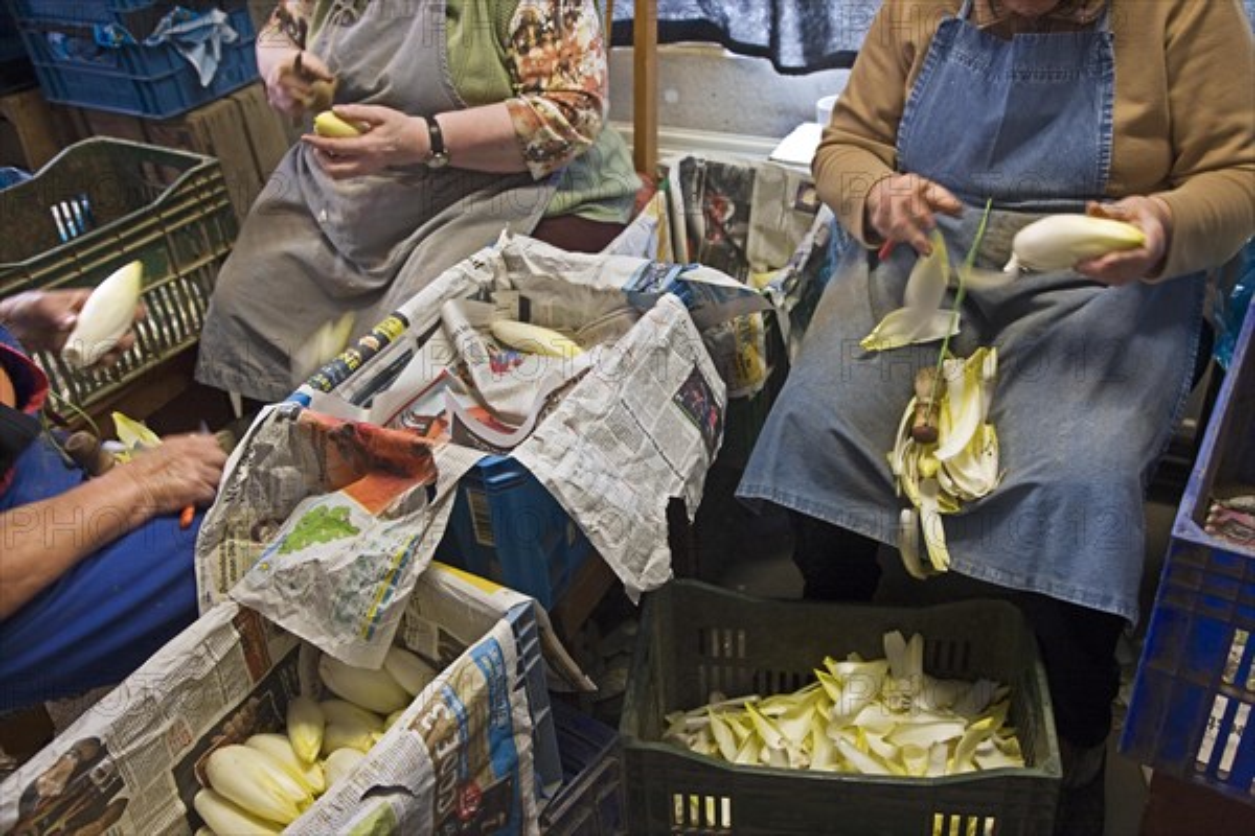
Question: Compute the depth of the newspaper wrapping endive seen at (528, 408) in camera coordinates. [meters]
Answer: 1.960 m

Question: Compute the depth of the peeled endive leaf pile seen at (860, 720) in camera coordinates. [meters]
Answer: 1.992 m

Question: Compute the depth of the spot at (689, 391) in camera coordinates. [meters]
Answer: 1.981 m

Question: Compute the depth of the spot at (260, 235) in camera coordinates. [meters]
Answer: 2.366 m

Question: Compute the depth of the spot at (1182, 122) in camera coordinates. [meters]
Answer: 1.932 m

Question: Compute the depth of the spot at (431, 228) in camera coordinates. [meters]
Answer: 2.274 m

